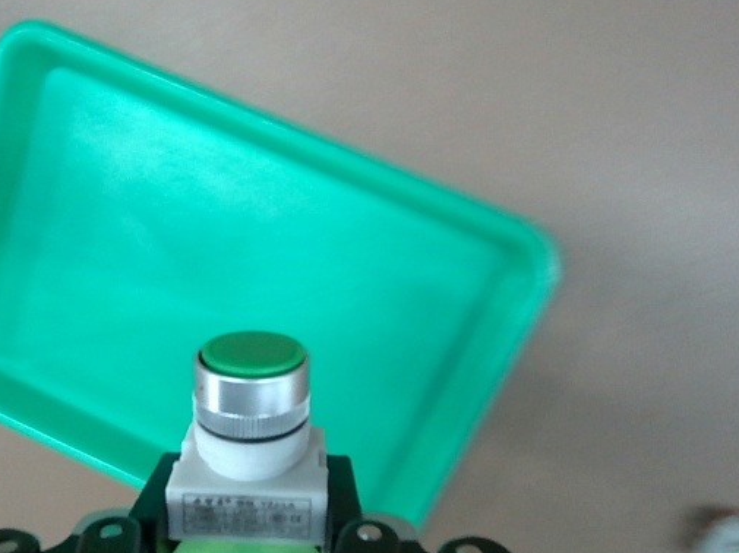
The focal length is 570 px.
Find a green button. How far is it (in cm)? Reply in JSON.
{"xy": [245, 354], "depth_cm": 13.2}
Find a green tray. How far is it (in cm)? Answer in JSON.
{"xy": [144, 218], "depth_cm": 35.2}
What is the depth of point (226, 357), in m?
0.130
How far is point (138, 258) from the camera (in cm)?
35.9
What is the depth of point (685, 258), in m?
0.309
